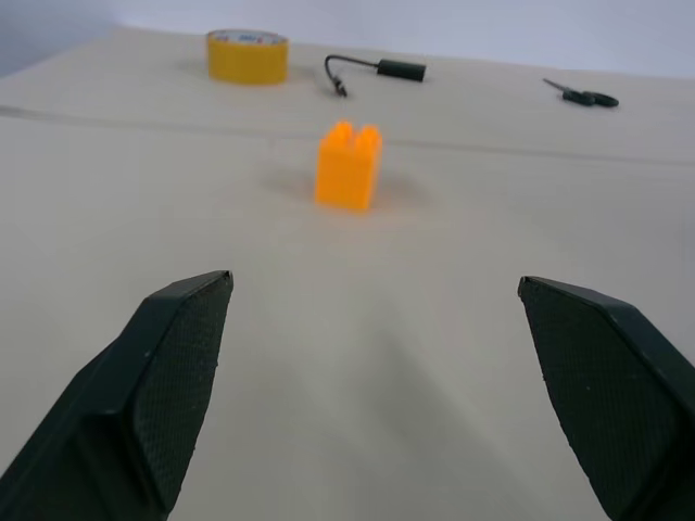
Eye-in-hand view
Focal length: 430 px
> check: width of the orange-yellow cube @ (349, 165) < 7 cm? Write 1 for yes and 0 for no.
1
